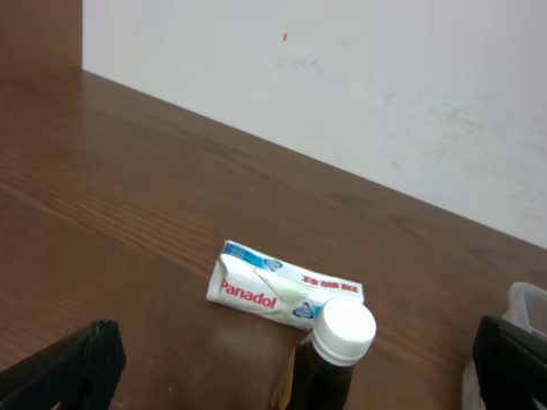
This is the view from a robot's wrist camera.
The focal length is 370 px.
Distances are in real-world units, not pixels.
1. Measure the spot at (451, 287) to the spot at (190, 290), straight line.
11.9 in
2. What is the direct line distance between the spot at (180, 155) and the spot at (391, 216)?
12.4 in
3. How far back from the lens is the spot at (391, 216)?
20.9 in
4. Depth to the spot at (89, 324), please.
10.8 in
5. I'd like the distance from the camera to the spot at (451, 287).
16.8 in
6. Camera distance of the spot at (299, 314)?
12.2 in
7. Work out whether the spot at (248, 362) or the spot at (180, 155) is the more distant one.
the spot at (180, 155)
